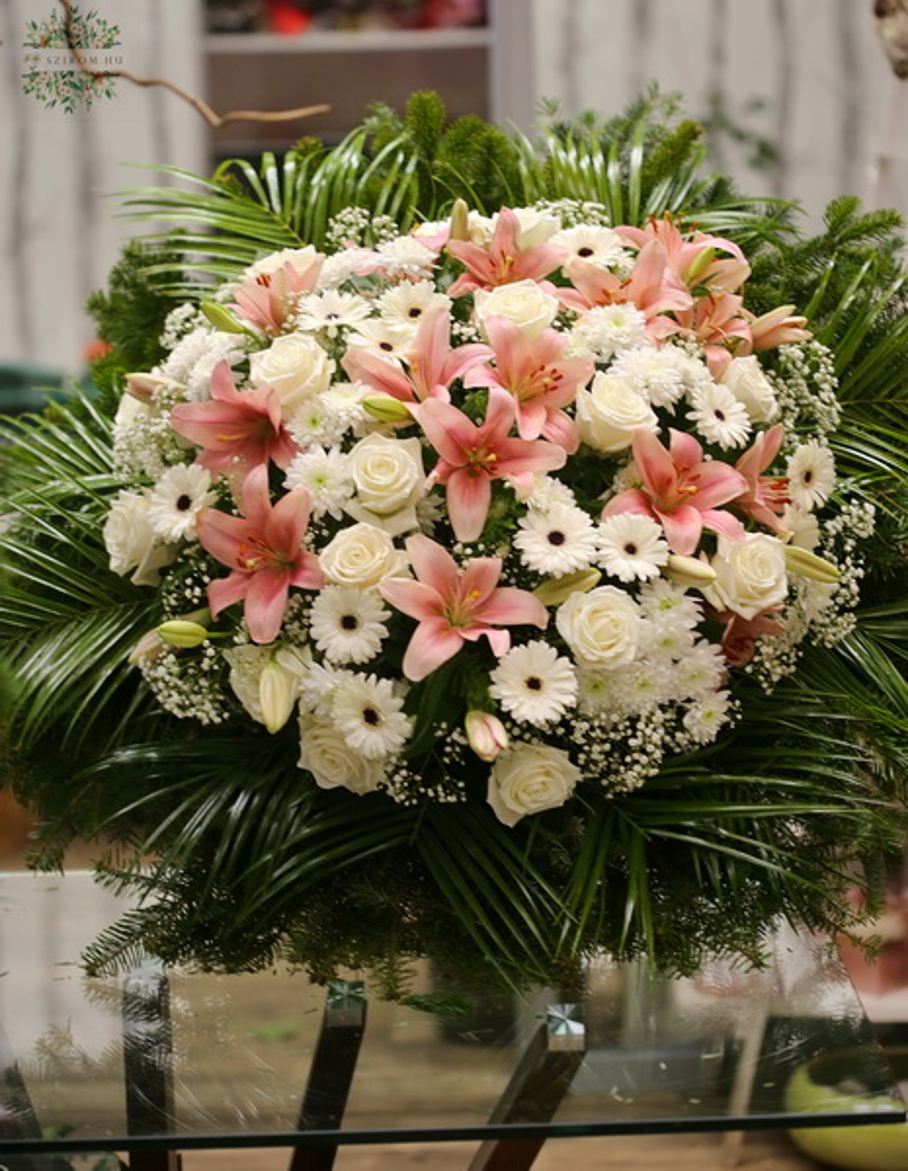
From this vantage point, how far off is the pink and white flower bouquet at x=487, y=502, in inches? About 75.9 in
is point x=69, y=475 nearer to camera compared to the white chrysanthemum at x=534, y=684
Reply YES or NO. NO
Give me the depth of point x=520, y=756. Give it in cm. About 195.1 cm
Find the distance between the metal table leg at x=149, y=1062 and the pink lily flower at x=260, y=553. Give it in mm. About 425 mm
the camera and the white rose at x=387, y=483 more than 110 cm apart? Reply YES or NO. YES
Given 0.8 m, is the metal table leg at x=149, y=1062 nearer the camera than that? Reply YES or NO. NO
